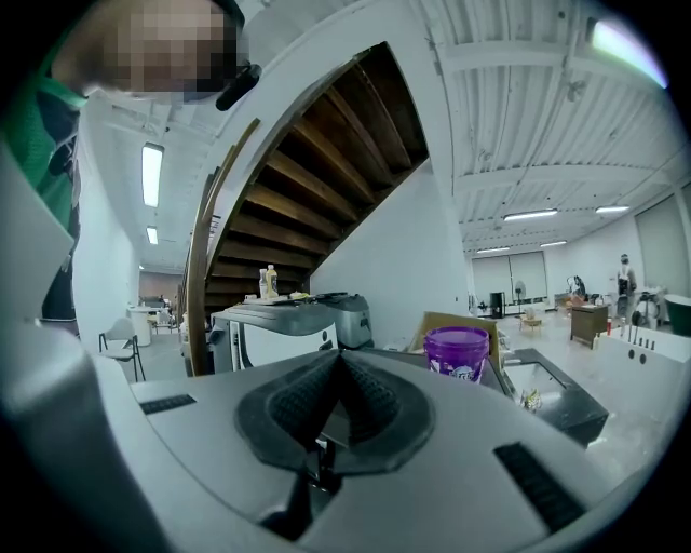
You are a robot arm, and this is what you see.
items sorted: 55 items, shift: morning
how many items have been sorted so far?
55 items
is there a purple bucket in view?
yes, there is
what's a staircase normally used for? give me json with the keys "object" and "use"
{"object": "staircase", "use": "walking up or down between floors"}
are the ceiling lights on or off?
the ceiling lights are on.
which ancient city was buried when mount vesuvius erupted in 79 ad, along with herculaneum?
pompeii was buried by the eruption.
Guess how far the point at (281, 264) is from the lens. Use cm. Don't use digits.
one hundred seventy-eight centimetres
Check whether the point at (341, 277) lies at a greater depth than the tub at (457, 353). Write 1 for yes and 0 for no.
1
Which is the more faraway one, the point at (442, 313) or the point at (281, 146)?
the point at (442, 313)
